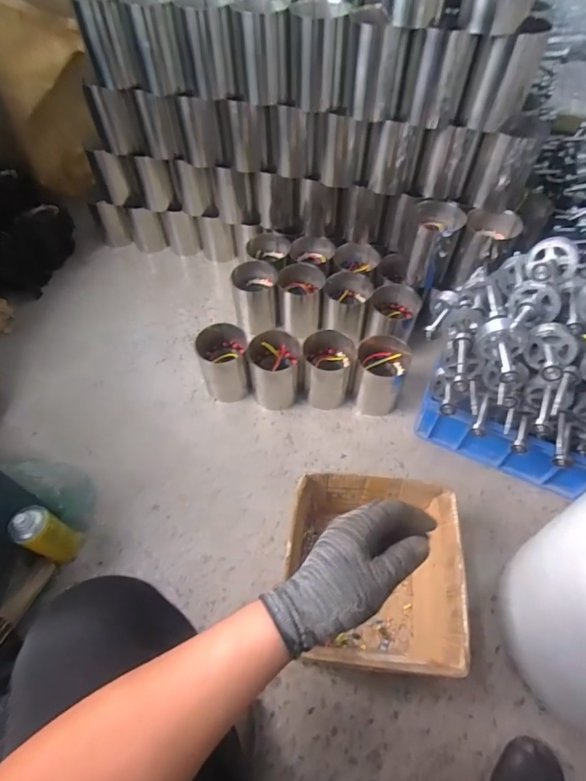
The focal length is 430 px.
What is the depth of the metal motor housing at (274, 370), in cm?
103.4
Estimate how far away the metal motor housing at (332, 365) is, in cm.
103.7
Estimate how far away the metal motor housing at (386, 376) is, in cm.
101.2
